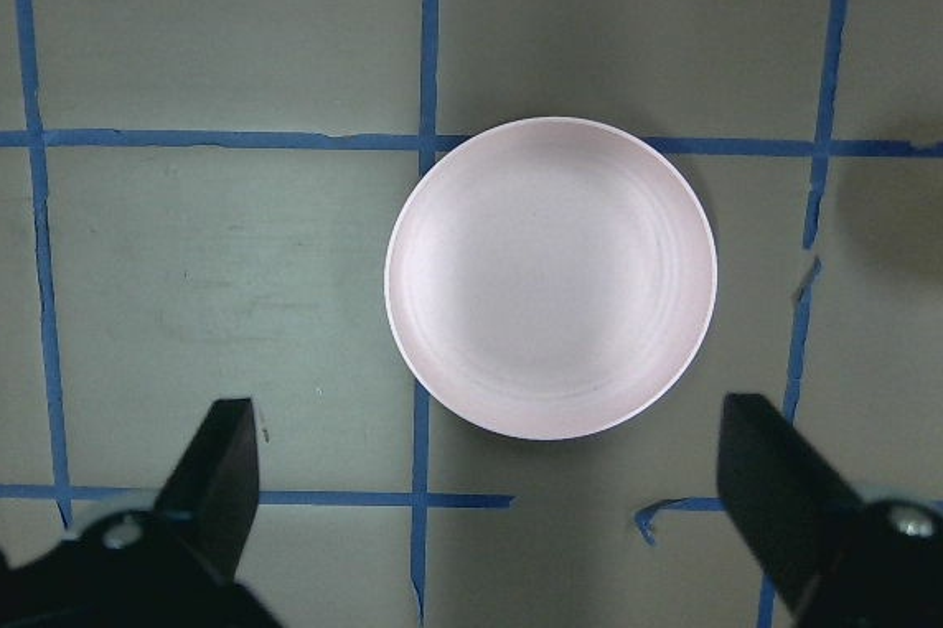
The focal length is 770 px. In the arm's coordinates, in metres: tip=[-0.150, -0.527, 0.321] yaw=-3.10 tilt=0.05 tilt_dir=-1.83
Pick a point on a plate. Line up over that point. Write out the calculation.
Plate: at (551, 266)
Where the gripper would land: (454, 209)
Error right in the picture: about 0.061 m
Error up in the picture: about -0.037 m
Picture right, in the arm's axes = (cos(yaw), sin(yaw)) = (cos(-3.10), sin(-3.10)) = (-0.999, -0.042)
Picture up, in the arm's axes = (-sin(yaw), cos(yaw)) = (0.042, -0.999)
Move = error right * picture right + error up * picture up = 0.061 * (-0.999, -0.042) + (-0.037) * (0.042, -0.999) = (-0.062, 0.034) m
New position = tip + move = (-0.150, -0.527) + (-0.062, 0.034) = (-0.212, -0.493) m
Distance to move = sqrt((-0.062)^2 + 0.034^2) = 0.071 m
Lined up before the move (within 0.02 m)? 0.071 >= 0.02, so no
